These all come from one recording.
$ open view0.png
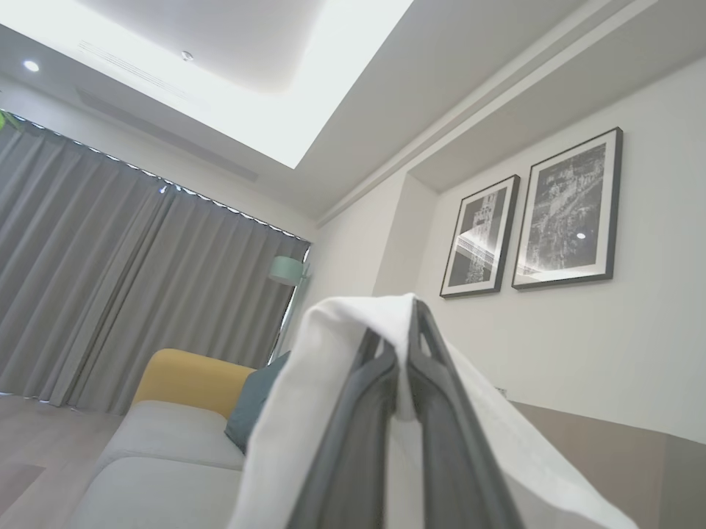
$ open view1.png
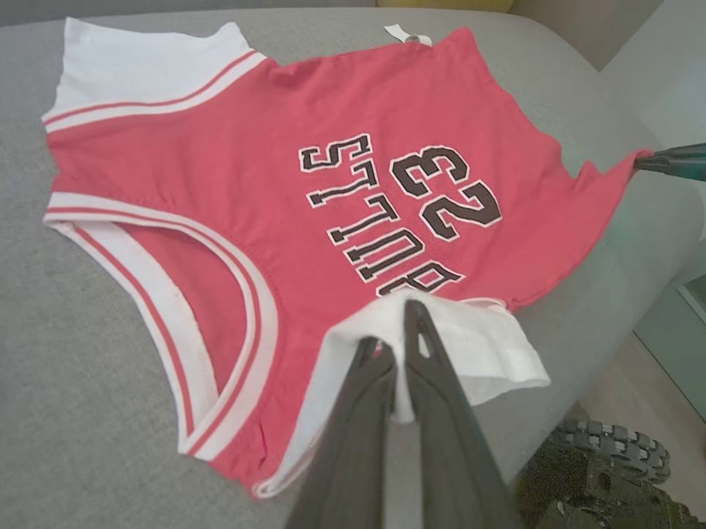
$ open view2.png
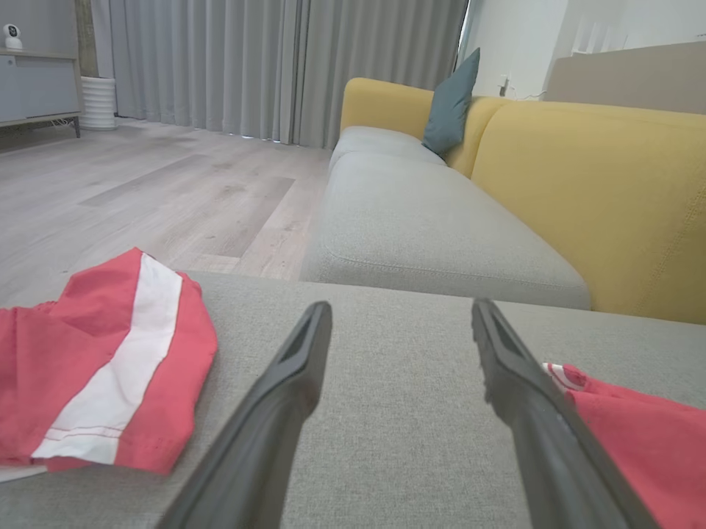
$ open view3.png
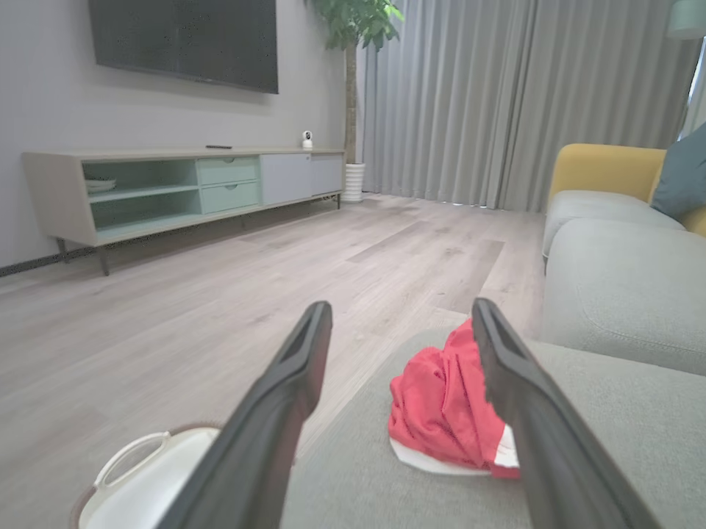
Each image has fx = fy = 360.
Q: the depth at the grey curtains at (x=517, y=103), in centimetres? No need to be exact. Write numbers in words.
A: three hundred twenty-eight centimetres
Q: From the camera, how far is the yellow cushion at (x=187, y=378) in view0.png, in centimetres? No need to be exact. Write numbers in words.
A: two hundred sixty-one centimetres
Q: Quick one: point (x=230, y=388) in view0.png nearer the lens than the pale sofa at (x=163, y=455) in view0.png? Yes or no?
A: no
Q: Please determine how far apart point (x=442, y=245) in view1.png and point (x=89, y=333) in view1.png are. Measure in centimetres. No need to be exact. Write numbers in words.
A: twenty-three centimetres
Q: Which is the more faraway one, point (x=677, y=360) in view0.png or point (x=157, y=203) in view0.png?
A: point (x=157, y=203) in view0.png
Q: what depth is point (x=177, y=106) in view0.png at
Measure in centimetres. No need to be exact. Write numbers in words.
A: two hundred eighty-three centimetres
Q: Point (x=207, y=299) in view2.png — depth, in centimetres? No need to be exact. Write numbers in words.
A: thirty-nine centimetres
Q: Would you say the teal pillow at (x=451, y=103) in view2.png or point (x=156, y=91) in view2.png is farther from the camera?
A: point (x=156, y=91) in view2.png
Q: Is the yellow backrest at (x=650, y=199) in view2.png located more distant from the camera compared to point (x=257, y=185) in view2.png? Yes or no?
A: no
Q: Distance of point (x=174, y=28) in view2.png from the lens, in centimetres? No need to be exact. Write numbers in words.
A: three hundred twenty-seven centimetres
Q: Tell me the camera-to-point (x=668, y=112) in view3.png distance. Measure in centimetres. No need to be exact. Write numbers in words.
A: two hundred seventy-one centimetres
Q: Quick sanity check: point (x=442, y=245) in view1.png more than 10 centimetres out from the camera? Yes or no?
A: yes
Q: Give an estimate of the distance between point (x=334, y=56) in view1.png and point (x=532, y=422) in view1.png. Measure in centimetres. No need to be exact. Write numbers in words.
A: thirty-six centimetres
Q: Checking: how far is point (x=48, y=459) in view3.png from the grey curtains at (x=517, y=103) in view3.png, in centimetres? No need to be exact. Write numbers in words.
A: three hundred eighty-five centimetres
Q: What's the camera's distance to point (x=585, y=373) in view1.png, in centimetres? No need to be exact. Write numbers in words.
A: thirty centimetres
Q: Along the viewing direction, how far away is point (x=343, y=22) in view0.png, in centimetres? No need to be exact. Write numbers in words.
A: one hundred seventy-eight centimetres
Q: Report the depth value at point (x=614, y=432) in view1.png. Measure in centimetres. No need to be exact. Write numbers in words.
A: forty-five centimetres
